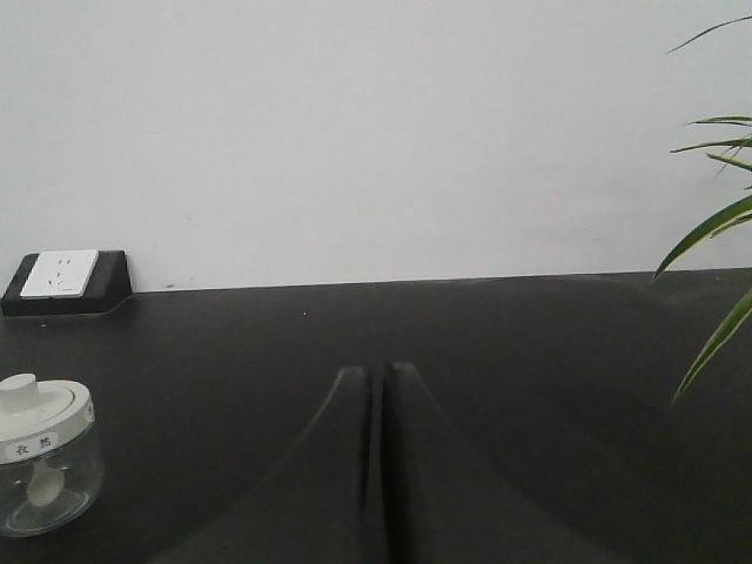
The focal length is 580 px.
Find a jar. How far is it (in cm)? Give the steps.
Pixel: (51, 455)
Edge pixels: (52, 381), (52, 529)
Apparent size = 529 - 381 = 148 px
Real size ≈ 9.9 cm
Distance = focal length * real size / apparent size = 580 * 9.9 / 148 = 38.8 cm
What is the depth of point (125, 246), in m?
0.877
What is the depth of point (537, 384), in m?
0.554
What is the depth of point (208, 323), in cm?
74.7
